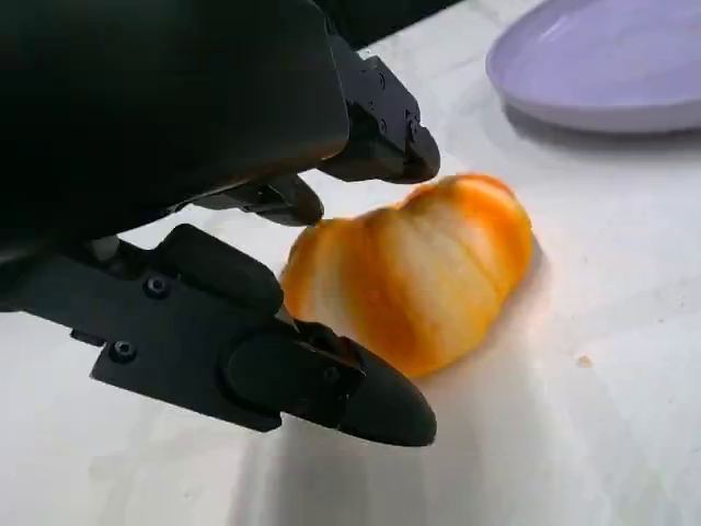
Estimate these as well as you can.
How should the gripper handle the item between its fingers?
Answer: Close the fingers gently so the soft-looking item isn't squashed.
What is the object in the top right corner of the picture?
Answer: A light purple plate
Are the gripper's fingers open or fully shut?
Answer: The fingers are open, with a gap between them.
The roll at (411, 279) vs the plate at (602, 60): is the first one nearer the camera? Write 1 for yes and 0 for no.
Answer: 1
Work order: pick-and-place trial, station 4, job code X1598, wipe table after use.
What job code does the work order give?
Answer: X1598
